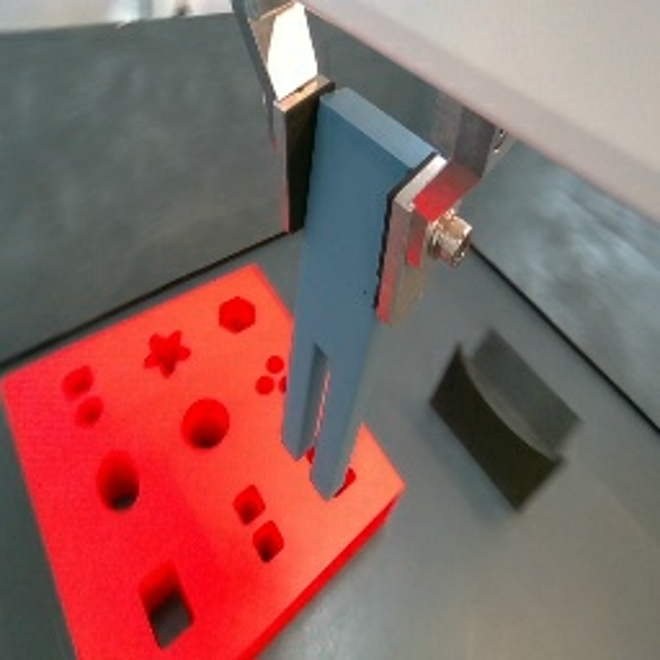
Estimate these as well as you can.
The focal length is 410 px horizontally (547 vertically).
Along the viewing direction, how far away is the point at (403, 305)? 125 millimeters
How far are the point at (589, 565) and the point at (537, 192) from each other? 374 millimeters
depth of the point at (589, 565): 374 millimeters
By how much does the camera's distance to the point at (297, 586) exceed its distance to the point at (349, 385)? 107 millimeters
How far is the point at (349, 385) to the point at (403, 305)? 48 millimeters
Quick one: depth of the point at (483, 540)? 368 millimeters
